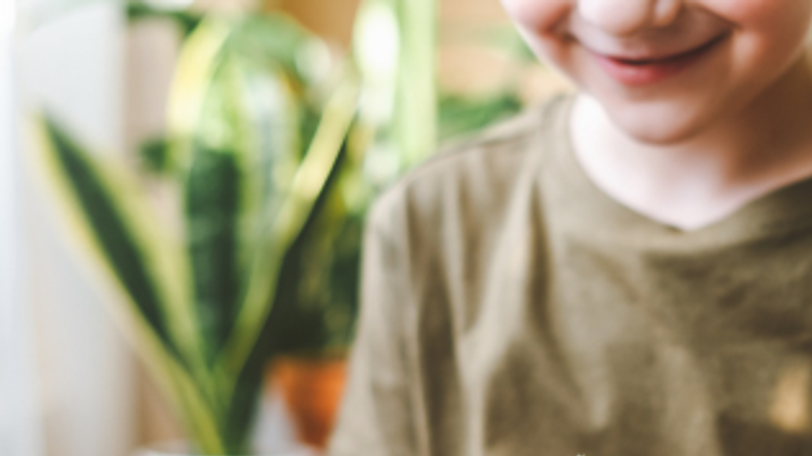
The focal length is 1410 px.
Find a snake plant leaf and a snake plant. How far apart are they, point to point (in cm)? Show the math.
Snake plant leaf: at (287, 258), depth ≈ 91.7 cm
Snake plant: at (228, 215), depth ≈ 92.3 cm
Gap across the image ≈ 4.9 cm
Depth gap = 92.3 − 91.7 = 0.6 cm
Straight-line distance = √(gap across the image² + depth gap²) = √(4.9² + 0.6²) = 4.9 cm
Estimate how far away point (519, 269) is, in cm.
69.3
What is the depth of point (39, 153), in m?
0.882
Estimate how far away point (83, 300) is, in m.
1.026
